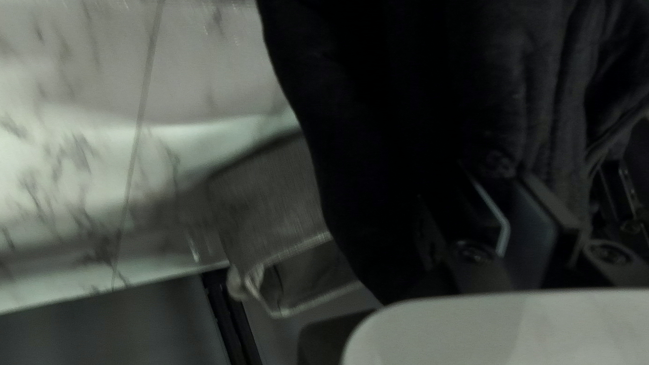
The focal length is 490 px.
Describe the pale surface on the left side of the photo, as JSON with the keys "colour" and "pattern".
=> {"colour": "white and grey", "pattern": "marbled"}
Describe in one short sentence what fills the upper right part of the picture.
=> It is a dark, wrinkled piece of fabric, possibly clothing.
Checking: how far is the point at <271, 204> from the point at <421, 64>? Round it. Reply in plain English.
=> From the point at <271, 204> to the point at <421, 64> it is 0.32 m.
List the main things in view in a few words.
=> dark fabric, grey cloth item, marbled surface, gripper parts
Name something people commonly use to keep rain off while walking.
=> An umbrella
